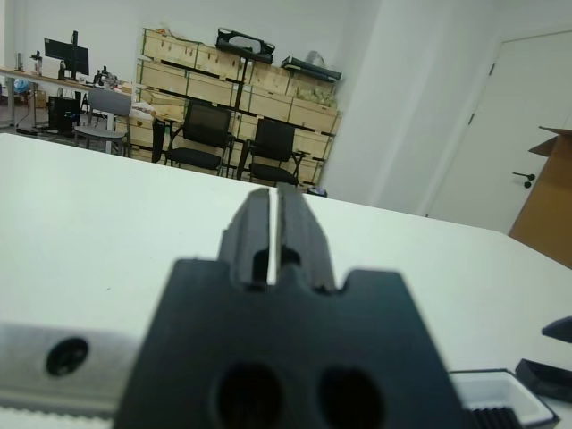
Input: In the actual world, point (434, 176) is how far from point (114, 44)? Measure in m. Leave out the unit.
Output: 3.68
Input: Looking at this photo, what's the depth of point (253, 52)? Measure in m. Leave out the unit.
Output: 2.36
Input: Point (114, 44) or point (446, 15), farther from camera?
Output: point (114, 44)
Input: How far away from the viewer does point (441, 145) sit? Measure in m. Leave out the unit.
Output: 2.64
